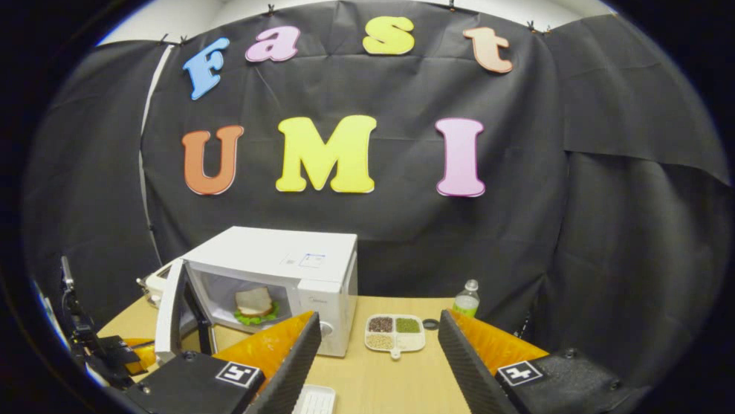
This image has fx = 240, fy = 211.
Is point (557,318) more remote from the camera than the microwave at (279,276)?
yes
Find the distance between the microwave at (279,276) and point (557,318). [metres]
Just about 0.98 m.
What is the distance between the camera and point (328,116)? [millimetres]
788 mm.
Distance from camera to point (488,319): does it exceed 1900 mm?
no
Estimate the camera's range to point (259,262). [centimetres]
Depth: 47 cm.
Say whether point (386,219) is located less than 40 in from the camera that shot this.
yes
